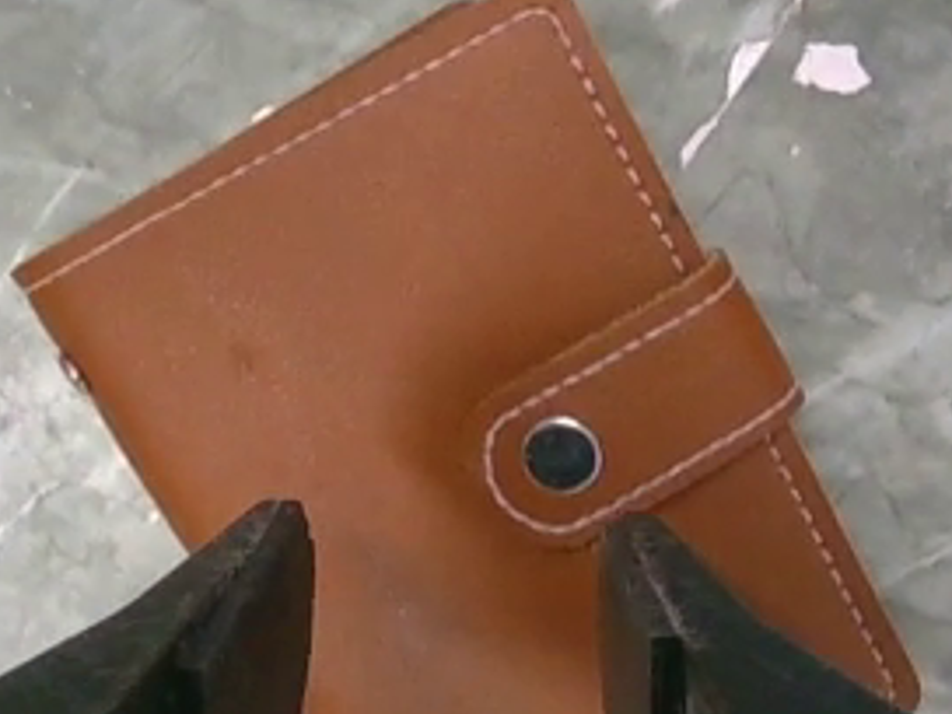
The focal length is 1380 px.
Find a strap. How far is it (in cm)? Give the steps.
Position in the image: (677, 390)
Edges: (494, 502), (769, 329)
Apparent span = √((769 − 494)² + (502 − 329)²) = 325 px
Real span ≈ 4.0 cm
Depth = focal length × real span / apparent span = 1380 × 4.0 / 325 = 17.0 cm
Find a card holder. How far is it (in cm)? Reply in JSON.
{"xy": [428, 306], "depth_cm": 16.8}
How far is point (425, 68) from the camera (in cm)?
16.2
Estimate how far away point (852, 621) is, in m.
0.17
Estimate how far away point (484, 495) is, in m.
0.17
